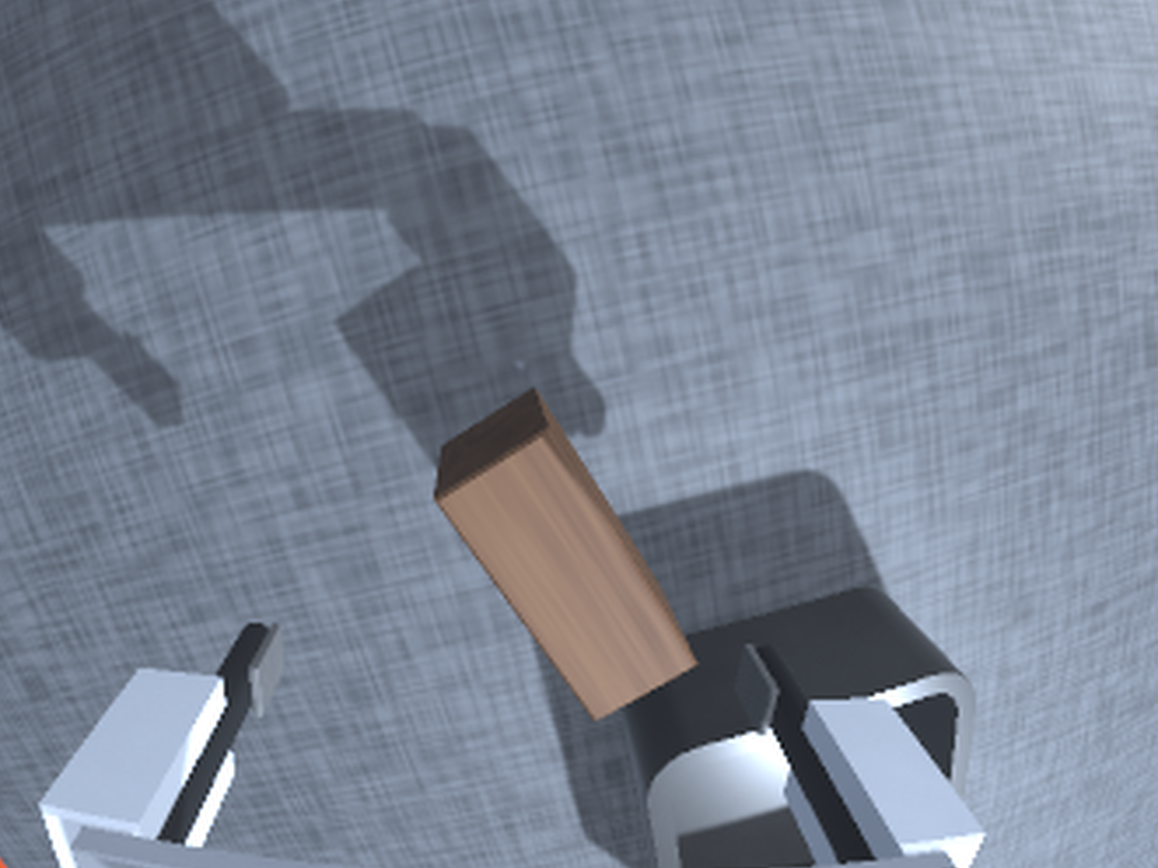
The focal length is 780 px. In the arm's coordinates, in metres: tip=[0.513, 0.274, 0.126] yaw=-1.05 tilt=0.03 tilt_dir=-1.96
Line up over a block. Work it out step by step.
Block: at (561, 554)
Spot straight below the gripper: (505, 556)
Error right in the image: about 0.010 m
Error up in the image: about 0.022 m
Image right, in the arm's axes = (cos(yaw), sin(yaw)) = (cos(-1.05), sin(-1.05)) = (0.498, -0.867)
Image up, in the arm's axes = (-sin(yaw), cos(yaw)) = (0.867, 0.498)
Move = error right * image right + error up * image up = 0.010 * (0.498, -0.867) + 0.022 * (0.867, 0.498) = (0.024, 0.002) m
New position = tip + move = (0.513, 0.274) + (0.024, 0.002) = (0.537, 0.276) m
Length of the move = sqrt(0.024^2 + 0.002^2) = 0.024 m
Lined up already (within 0.02 m)? 0.024 >= 0.02, so no
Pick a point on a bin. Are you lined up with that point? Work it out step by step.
Bin: at (711, 722)
Spot straight below the gripper: (505, 556)
Error right in the image: about 0.057 m
Error up in the image: about -0.027 m
Image right, in the arm's axes = (cos(yaw), sin(yaw)) = (cos(-1.05), sin(-1.05)) = (0.498, -0.867)
Image up, in the arm's axes = (-sin(yaw), cos(yaw)) = (0.867, 0.498)
Move = error right * image right + error up * image up = 0.057 * (0.498, -0.867) + (-0.027) * (0.867, 0.498) = (0.005, -0.063) m
New position = tip + move = (0.513, 0.274) + (0.005, -0.063) = (0.518, 0.211) m
Length of the move = sqrt(0.005^2 + (-0.063)^2) = 0.063 m
Lined up (within 0.02 m)? 0.063 >= 0.02, so no
